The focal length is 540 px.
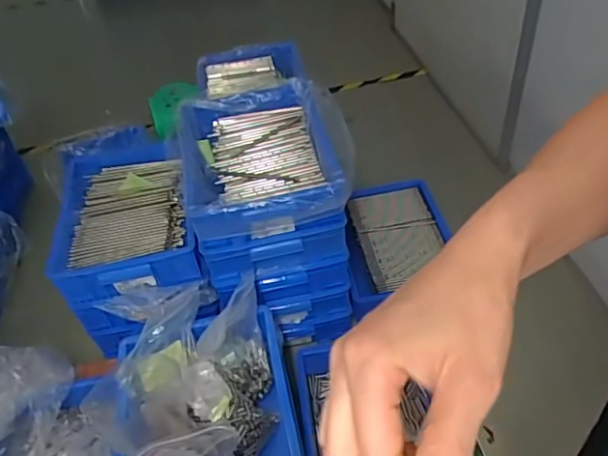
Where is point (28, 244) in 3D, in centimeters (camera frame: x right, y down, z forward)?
(-85.8, 5.3, 168.7)

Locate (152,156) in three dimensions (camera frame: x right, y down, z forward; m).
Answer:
(-0.400, -0.190, 1.428)

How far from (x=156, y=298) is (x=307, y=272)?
33.5cm

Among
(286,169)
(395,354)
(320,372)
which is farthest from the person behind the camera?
(320,372)

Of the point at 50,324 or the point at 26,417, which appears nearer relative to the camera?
the point at 26,417

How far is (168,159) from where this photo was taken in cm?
142.5

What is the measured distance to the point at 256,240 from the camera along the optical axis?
111.1 cm

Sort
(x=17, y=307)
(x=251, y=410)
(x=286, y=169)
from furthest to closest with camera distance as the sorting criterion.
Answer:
(x=17, y=307)
(x=286, y=169)
(x=251, y=410)

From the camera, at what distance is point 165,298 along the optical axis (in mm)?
1160

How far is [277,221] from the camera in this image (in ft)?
3.490

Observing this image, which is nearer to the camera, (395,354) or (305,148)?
(395,354)

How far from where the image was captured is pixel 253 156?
1.240m

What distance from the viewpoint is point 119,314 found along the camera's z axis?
1.176 metres

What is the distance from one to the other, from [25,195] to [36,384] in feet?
2.881

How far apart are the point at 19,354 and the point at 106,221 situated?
0.345m

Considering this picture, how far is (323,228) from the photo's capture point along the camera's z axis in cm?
112.3

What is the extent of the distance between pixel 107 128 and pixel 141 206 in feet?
2.796

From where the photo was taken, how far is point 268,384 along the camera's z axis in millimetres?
1076

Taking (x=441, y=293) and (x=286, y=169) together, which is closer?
(x=441, y=293)

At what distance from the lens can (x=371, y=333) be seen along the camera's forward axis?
0.213 meters

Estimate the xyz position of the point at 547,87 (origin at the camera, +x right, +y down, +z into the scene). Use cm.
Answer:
(66.1, -38.2, 146.8)

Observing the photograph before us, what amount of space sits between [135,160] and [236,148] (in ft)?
1.034

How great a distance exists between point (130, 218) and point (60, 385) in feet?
1.303
